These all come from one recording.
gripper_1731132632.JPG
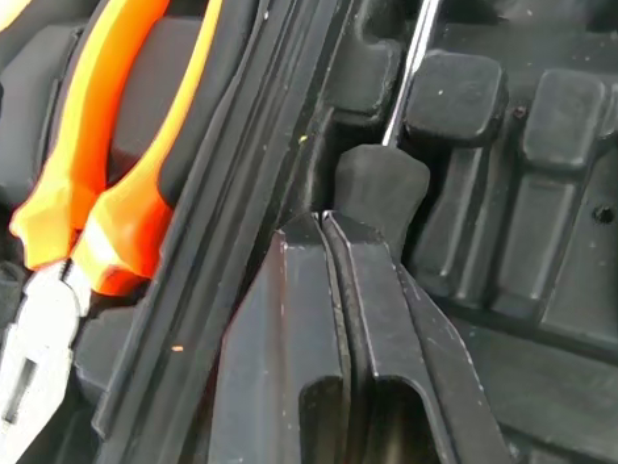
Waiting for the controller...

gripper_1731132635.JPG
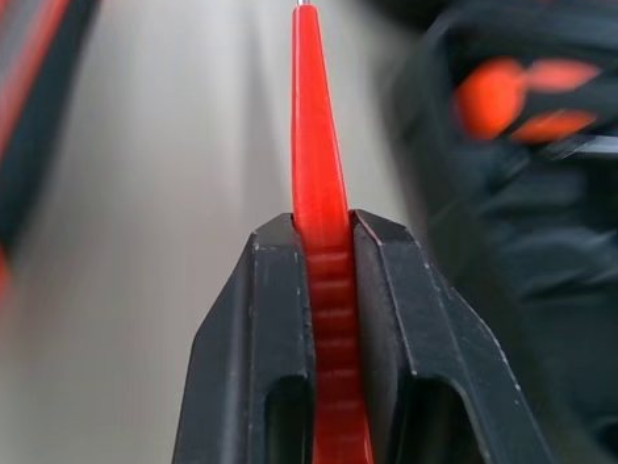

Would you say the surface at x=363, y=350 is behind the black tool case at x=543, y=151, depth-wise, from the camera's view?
no
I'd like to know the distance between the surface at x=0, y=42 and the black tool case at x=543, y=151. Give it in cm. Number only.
16.1
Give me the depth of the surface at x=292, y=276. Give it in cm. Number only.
7.0
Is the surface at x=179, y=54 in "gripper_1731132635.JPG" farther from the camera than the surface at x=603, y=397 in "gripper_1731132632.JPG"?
yes
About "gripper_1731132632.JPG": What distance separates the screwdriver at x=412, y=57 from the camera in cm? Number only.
11.1
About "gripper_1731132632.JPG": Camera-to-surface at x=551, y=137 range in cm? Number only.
9.5
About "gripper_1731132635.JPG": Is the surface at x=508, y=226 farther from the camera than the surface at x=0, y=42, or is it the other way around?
surface at x=508, y=226
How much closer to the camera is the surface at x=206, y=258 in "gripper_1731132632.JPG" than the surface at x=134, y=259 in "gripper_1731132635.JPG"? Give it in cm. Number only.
2.0
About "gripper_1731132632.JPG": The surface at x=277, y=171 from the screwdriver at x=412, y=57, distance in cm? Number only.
3.9
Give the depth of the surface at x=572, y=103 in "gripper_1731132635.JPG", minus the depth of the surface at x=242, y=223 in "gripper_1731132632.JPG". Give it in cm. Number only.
7.1
